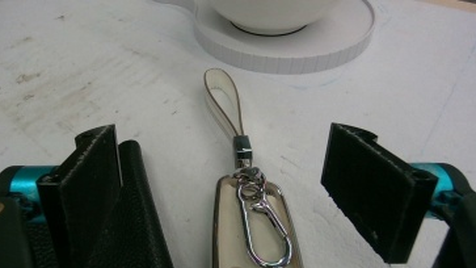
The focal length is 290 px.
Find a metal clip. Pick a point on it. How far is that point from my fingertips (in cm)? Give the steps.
Where the fingertips would meet: pixel (221, 174), depth: about 11.2 cm
Metal clip: pixel (251, 187), depth: about 14.6 cm
Ahead = object depth - fingertip depth = 14.6 - 11.2 = 3.4 cm
Right of the fingertips: about 1.8 cm
Down from the fingertips: about 0.9 cm
Distance = sqrt(ahead^2 + right^2 + down^2) = sqrt(3.4^2 + 1.8^2 + 0.9^2) = 4.0 cm
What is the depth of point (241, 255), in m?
0.13
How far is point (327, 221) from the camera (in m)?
0.15
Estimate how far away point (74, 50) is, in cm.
27.3
